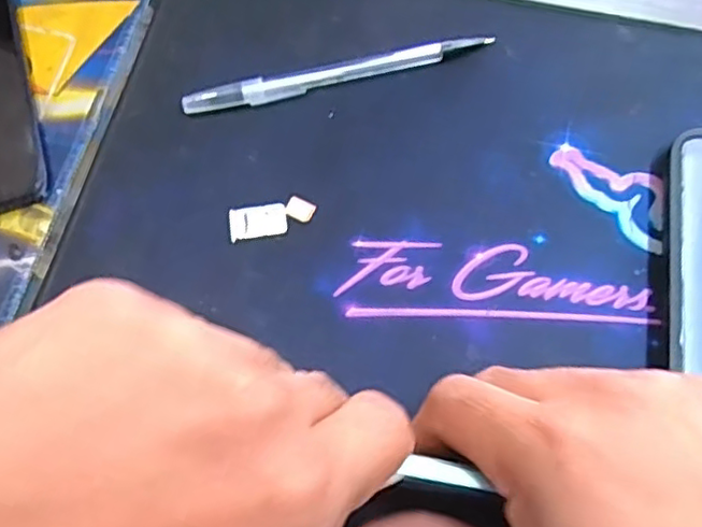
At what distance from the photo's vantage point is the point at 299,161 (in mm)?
322

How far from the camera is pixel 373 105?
329 millimetres

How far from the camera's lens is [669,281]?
285 mm

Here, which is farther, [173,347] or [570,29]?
[570,29]

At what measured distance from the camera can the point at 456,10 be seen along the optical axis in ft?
1.128

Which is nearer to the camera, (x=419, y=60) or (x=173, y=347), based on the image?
(x=173, y=347)

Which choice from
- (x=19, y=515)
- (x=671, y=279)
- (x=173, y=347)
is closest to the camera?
(x=19, y=515)

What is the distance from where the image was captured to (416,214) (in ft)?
1.021

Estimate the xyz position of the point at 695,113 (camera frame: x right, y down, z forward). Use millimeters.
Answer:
(162, -70, 317)

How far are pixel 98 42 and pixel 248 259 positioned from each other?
0.480ft

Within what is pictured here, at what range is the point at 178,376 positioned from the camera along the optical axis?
0.431 feet

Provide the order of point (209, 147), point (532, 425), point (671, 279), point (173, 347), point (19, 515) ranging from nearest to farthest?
1. point (19, 515)
2. point (173, 347)
3. point (532, 425)
4. point (671, 279)
5. point (209, 147)

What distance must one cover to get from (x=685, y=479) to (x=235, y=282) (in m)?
0.193

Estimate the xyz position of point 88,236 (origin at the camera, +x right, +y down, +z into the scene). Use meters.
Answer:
(-0.121, -0.013, 0.310)

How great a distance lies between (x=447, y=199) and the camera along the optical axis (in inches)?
12.30

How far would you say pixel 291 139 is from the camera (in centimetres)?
32.5

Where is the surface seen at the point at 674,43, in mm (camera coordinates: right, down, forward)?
(160, -109, 333)

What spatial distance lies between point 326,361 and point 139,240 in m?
0.103

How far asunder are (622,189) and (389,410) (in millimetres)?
194

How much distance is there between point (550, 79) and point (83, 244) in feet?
0.772

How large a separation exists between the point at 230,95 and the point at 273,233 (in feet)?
0.243

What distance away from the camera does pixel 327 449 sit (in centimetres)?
13.9

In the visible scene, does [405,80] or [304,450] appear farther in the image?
[405,80]
